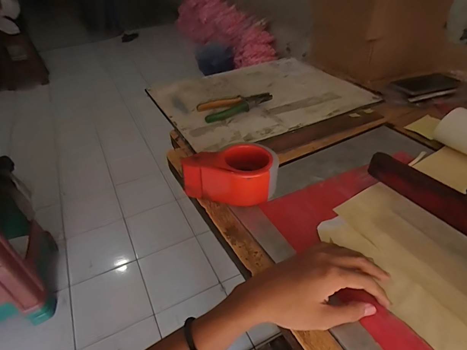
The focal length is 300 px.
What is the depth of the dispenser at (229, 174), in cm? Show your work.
Opposite edges: (181, 169), (278, 169)
Physical size parallel to the image plane ≈ 15.1 cm
Size in pixels = 278 - 181 = 97 px
Depth = focal length × physical size / size in pixels = 300 × 15.1 / 97 = 46.7 cm
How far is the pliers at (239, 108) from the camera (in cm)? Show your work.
Opposite edges: (197, 111), (272, 95)
Physical size parallel to the image plane ≈ 17.4 cm
Size in pixels = √((272 - 197)² + (111 - 95)²) = 77 px
Depth = focal length × physical size / size in pixels = 300 × 17.4 / 77 = 67.8 cm
